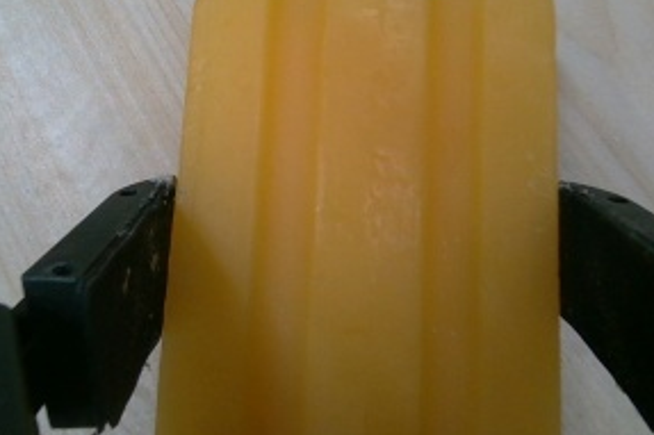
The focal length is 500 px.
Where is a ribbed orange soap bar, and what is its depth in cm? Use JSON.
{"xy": [363, 326], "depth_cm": 7.6}
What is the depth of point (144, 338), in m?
0.079
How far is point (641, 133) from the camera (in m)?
0.127
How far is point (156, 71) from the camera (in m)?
0.125
